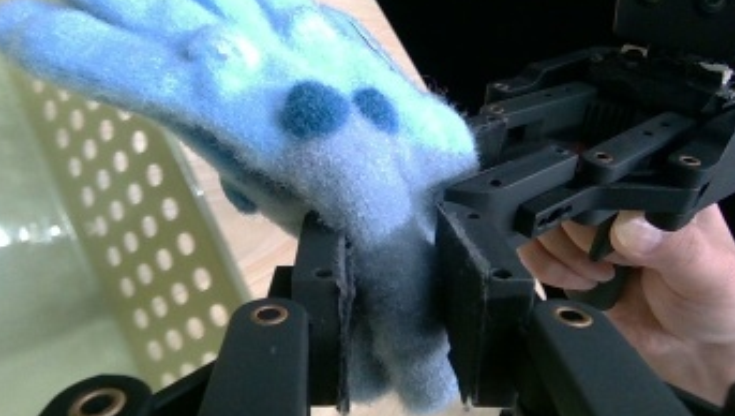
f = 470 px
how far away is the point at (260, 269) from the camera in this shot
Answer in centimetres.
Roughly 29.0 centimetres from the viewpoint.
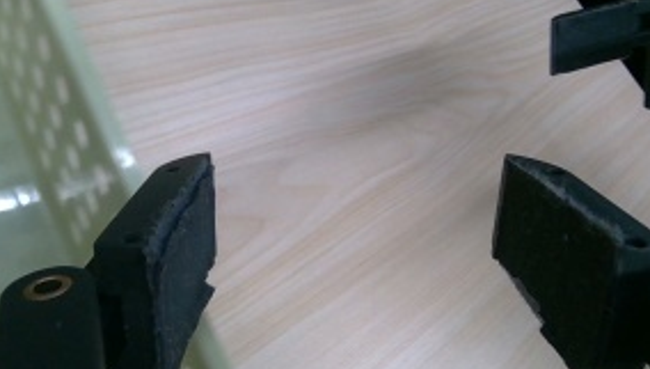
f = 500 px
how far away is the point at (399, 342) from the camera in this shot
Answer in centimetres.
Roughly 24.9 centimetres from the viewpoint.
